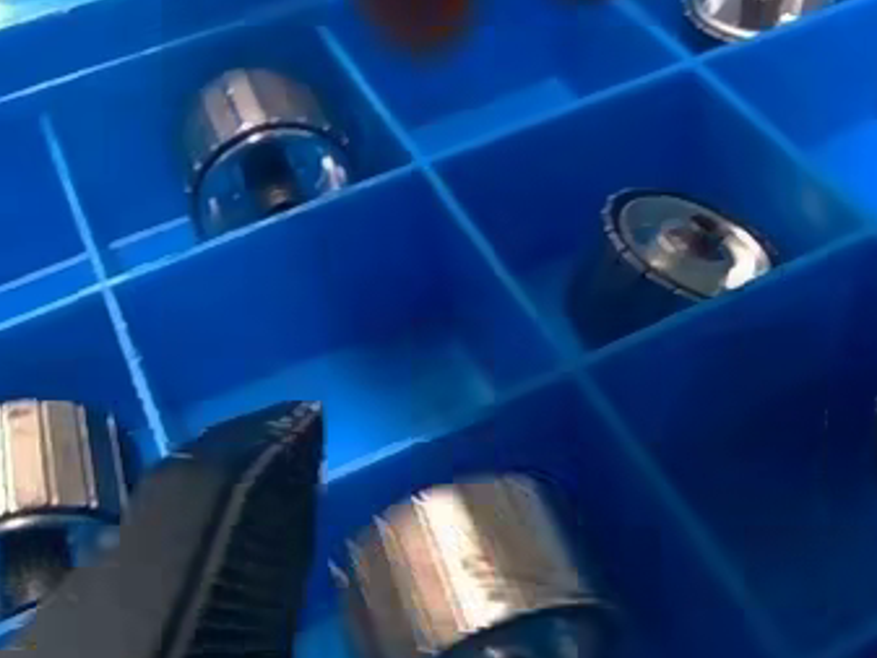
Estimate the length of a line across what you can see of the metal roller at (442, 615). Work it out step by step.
Real span ≈ 3.0 cm
Opposite edges: (353, 650), (577, 563)
Span in the image = √((577 - 353)² + (650 - 563)²) = 240 px
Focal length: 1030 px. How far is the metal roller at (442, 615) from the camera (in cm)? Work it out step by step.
Distance = focal length · real span / span in the image = 1030 · 3.0 / 240 = 12.9 cm
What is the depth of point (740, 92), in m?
0.190
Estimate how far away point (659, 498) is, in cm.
13.0
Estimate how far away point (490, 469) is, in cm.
14.3
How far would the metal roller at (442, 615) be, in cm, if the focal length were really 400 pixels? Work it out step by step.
Distance = focal length · real span / span in the image = 400 · 3.0 / 240 = 5.0 cm
